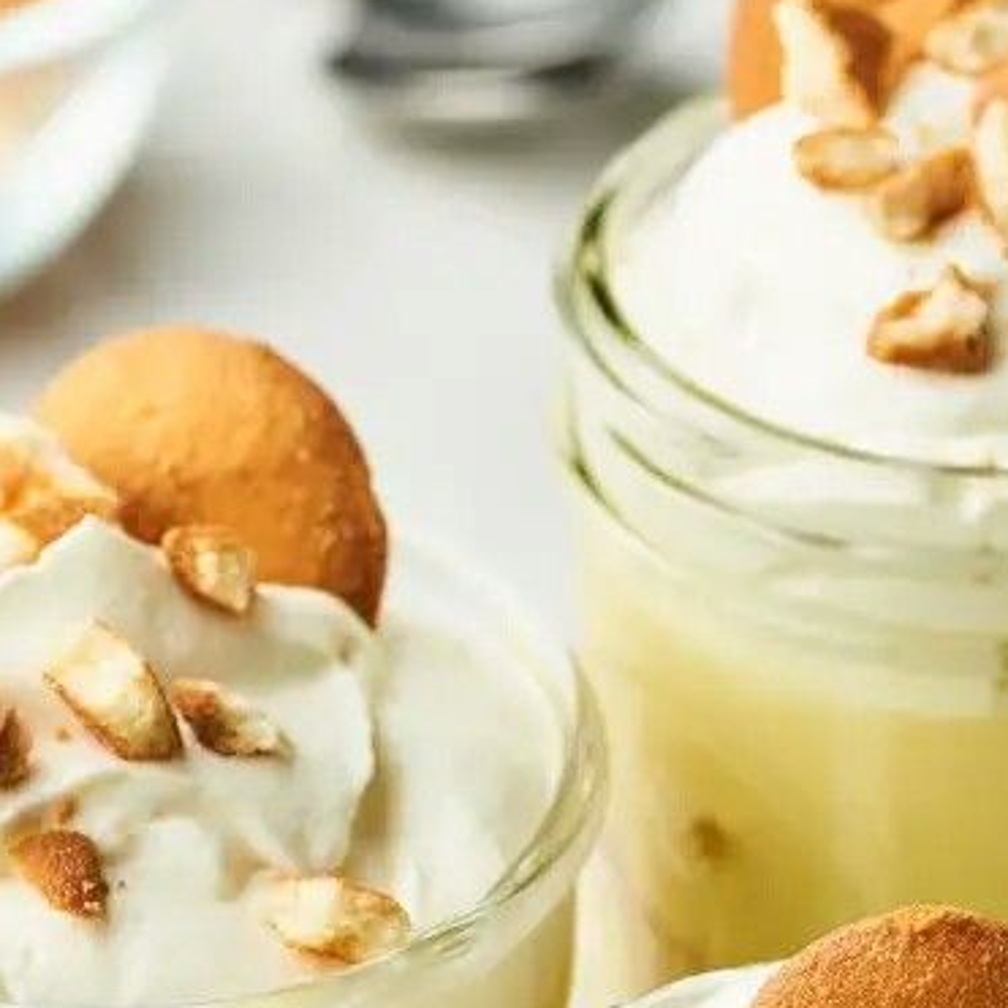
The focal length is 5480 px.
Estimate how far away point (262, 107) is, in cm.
72.5
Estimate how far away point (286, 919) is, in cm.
42.2
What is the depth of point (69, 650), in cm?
43.4
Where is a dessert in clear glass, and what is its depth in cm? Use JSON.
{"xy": [995, 501], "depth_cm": 45.2}
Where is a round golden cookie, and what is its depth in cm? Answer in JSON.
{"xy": [226, 452], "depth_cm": 45.6}
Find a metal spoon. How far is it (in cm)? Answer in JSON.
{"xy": [463, 36], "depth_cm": 72.8}
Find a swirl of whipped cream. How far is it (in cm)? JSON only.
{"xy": [169, 830], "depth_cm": 42.6}
